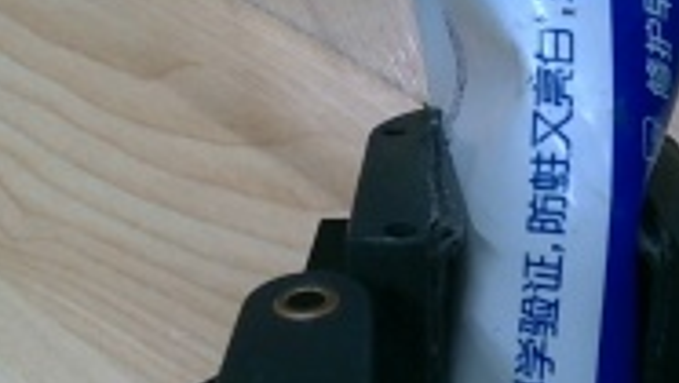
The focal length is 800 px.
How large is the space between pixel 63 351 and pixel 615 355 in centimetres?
18.6

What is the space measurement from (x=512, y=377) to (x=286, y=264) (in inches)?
5.82

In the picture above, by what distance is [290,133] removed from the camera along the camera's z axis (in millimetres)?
240

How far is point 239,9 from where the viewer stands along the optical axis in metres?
0.27

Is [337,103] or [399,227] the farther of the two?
[337,103]

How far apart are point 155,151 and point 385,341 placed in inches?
7.16

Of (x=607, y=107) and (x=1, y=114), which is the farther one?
(x=1, y=114)

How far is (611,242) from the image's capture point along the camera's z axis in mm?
75

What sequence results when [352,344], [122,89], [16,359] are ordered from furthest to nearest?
[122,89] > [16,359] > [352,344]

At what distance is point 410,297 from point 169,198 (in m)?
0.17

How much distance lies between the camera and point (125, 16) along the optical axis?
278 mm

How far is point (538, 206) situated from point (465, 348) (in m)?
0.02

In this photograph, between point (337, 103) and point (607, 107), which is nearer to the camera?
point (607, 107)

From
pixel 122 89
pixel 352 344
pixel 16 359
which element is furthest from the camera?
pixel 122 89

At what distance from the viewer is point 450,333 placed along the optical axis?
8.3cm

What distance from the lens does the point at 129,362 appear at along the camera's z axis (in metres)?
0.22

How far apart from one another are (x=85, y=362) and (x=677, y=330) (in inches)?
7.29

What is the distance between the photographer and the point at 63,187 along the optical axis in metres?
0.25

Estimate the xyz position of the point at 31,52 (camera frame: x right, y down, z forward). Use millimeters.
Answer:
(-102, -47, 282)

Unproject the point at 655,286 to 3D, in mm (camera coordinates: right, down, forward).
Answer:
(31, 9, 75)

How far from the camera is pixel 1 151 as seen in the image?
0.875 ft

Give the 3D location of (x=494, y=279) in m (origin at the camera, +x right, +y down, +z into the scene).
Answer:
(0.016, 0.009, 0.079)

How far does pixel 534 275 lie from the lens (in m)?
0.08
